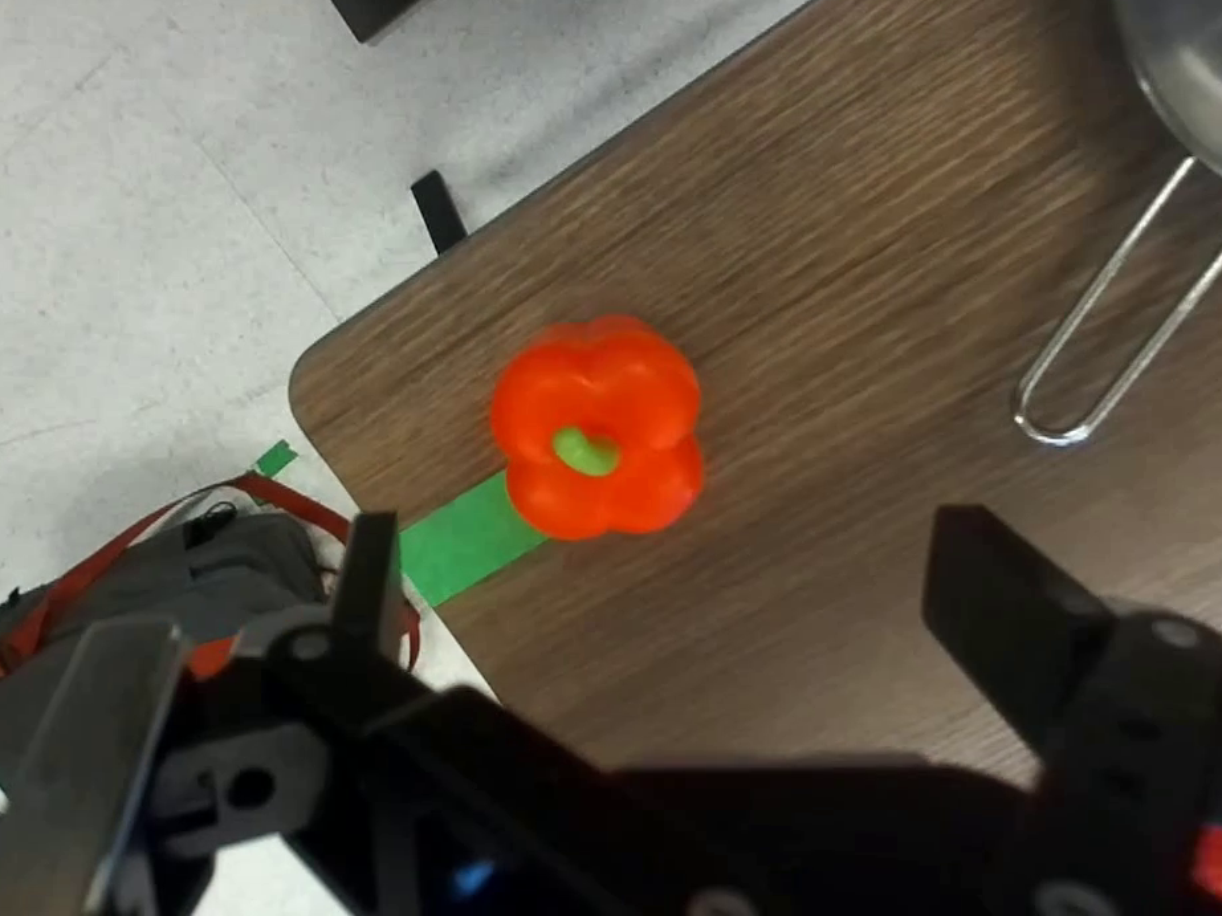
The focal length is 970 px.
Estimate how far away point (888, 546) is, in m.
0.268
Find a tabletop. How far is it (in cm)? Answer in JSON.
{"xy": [839, 308], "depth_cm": 25.2}
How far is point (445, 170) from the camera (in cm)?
90.9
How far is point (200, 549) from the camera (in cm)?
90.3
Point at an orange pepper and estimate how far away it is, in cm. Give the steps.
Location: (595, 428)
Edge pixels: (493, 438), (697, 417)
Size in the image = √((697 − 493)² + (438 − 417)²) = 205 px
Physical size ≈ 4.4 cm
Distance = focal length × physical size / size in the image = 970 × 4.4 / 205 = 20.8 cm
